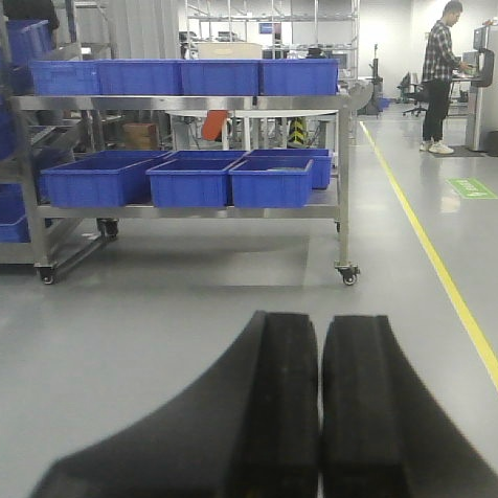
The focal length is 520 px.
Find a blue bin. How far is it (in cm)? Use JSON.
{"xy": [287, 77], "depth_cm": 223.3}
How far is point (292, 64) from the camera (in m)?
2.163
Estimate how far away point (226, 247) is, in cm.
302.6
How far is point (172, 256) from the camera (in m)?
2.889
